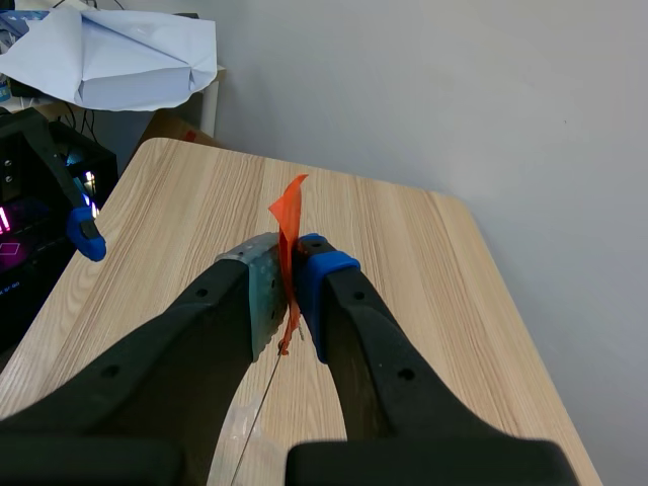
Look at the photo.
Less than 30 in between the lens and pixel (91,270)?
Yep.
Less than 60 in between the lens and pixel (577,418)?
Yep.
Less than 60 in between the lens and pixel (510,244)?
Yep.
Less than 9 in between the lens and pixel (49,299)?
Nope.
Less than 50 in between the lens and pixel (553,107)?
Yep.
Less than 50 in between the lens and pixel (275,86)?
Yep.
